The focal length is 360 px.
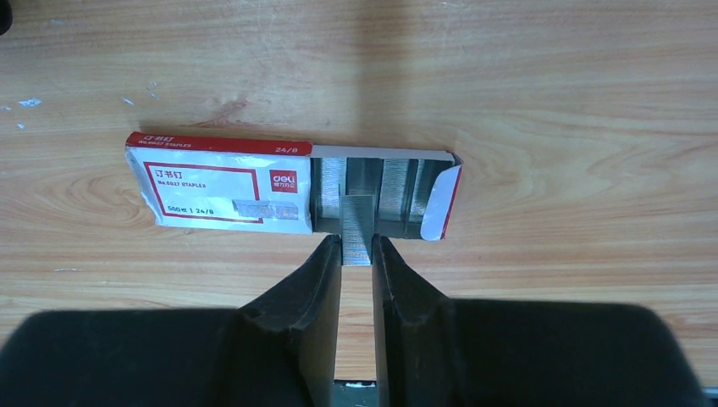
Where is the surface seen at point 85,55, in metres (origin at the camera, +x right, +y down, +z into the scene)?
(-0.092, -0.050, 0.122)

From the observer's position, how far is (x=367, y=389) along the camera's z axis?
0.261 meters

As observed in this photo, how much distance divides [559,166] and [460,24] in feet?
0.226

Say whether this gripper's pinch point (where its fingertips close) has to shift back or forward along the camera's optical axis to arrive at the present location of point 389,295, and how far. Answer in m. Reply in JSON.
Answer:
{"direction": "back", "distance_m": 0.064}

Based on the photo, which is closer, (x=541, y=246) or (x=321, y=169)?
(x=321, y=169)

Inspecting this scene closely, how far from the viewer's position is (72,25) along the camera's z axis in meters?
0.117

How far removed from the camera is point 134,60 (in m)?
0.123

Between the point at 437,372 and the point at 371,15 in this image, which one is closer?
the point at 437,372

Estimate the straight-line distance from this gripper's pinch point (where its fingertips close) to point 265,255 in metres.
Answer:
0.050

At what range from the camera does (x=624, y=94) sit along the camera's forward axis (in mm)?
121

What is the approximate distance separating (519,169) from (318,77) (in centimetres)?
8.4

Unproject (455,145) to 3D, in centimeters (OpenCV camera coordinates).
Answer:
(3.8, -2.1, 13.7)

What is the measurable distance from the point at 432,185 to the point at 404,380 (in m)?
0.092

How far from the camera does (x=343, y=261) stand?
0.495 ft

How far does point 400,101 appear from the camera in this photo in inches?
5.00

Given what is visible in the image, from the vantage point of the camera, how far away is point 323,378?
8.7 cm

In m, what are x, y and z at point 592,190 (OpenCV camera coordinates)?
(0.096, -0.005, 0.146)

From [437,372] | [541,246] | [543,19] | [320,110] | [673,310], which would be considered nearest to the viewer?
[437,372]

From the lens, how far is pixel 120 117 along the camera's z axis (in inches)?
5.37

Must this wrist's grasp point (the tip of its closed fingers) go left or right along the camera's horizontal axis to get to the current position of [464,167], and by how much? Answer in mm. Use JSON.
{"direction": "right", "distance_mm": 49}

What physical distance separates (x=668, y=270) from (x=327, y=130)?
175 millimetres

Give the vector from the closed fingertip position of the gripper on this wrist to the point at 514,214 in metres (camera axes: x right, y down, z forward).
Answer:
(0.074, -0.013, 0.006)

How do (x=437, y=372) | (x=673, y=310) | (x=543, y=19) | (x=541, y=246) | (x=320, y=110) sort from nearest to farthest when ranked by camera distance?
(x=437, y=372) < (x=543, y=19) < (x=320, y=110) < (x=541, y=246) < (x=673, y=310)

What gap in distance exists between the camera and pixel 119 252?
184 millimetres

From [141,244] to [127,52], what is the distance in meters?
0.097

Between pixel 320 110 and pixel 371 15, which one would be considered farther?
pixel 320 110

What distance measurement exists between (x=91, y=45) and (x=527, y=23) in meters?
0.141
